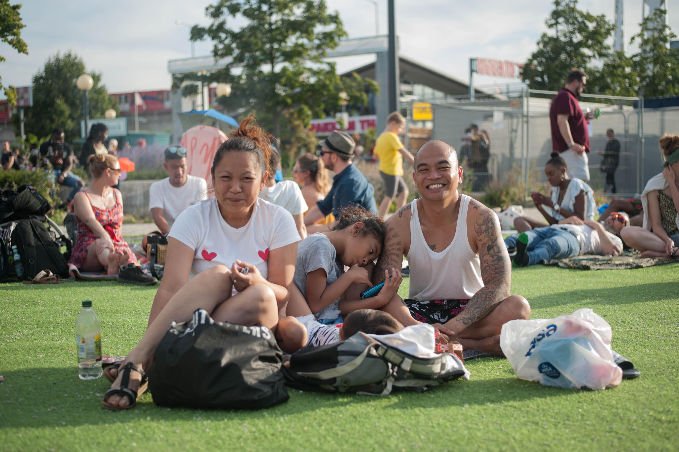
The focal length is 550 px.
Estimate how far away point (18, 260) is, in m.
5.727
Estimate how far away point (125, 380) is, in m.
2.619
